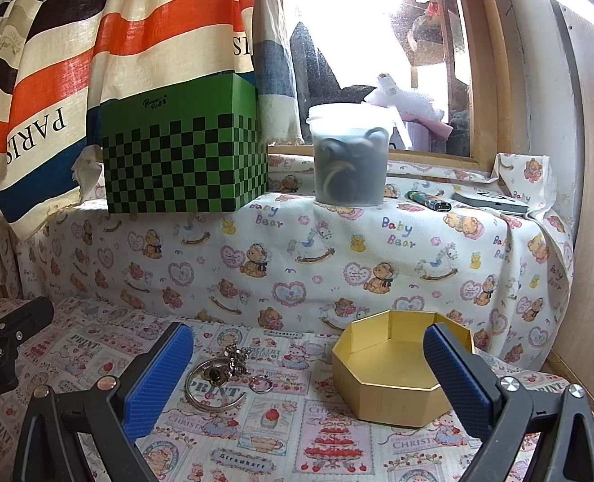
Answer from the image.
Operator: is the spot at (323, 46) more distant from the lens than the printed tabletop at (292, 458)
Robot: yes
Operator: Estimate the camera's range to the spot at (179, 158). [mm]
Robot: ~243 millimetres
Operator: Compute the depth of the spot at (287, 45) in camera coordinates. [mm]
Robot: ~268 millimetres
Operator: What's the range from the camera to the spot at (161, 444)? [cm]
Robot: ~14.4 centimetres
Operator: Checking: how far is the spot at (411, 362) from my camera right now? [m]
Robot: ~0.232 metres
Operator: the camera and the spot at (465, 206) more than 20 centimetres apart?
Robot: yes
